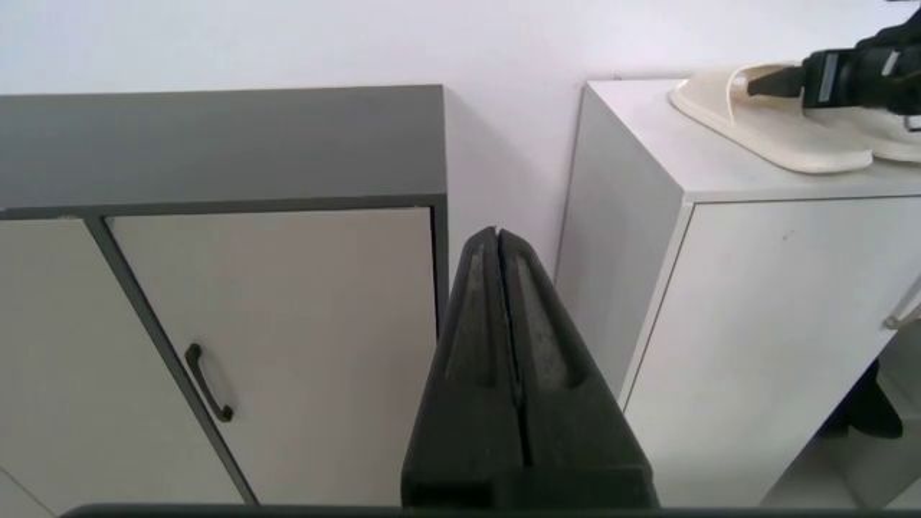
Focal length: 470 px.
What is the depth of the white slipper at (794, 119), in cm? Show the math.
Real span ≈ 17.1 cm
Endpoints: (705, 71), (871, 162)
Apparent span = √((871 − 705)² + (162 − 71)²) = 189 px
Distance = focal length × real span ÷ apparent span = 470 × 17.1 ÷ 189 = 42.5 cm
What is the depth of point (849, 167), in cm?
38.1
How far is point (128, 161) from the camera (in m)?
0.41
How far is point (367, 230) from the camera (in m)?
0.37
